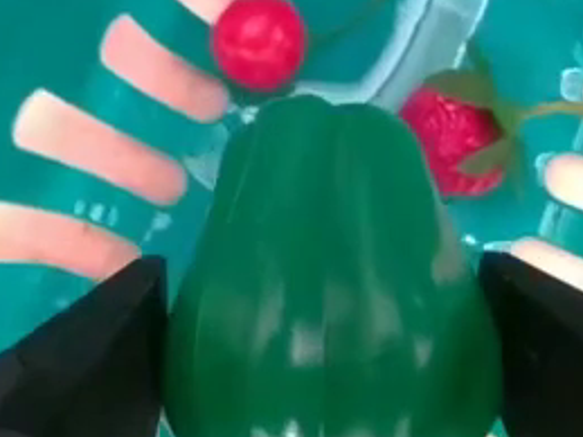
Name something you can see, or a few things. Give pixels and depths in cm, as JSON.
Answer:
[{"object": "green stem", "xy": [559, 109], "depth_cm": 20.2}, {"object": "small red cherry-like ball", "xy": [259, 39], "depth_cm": 18.9}, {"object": "dark green pepper", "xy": [332, 307], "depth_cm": 8.6}]

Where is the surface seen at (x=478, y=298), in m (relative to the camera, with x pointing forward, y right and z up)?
(0.095, 0.024, -0.010)

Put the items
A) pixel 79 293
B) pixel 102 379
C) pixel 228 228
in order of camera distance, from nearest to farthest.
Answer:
1. pixel 102 379
2. pixel 228 228
3. pixel 79 293

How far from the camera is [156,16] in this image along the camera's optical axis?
0.19 meters

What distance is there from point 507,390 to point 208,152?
0.13 meters

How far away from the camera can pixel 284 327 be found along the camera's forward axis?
0.09 meters

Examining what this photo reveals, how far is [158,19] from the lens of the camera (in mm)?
189

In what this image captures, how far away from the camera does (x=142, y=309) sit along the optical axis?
88 mm

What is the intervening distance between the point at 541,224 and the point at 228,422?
14.2 centimetres

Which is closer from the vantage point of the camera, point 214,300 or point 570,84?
point 214,300

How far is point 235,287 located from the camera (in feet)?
0.29

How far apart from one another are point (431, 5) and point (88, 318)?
158 millimetres

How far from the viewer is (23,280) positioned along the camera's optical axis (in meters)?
0.18

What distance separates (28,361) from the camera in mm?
72

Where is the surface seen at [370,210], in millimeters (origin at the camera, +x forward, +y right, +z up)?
(91, 10, 1)

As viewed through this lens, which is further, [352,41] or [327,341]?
[352,41]

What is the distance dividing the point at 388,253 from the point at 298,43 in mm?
117

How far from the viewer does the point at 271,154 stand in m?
0.10
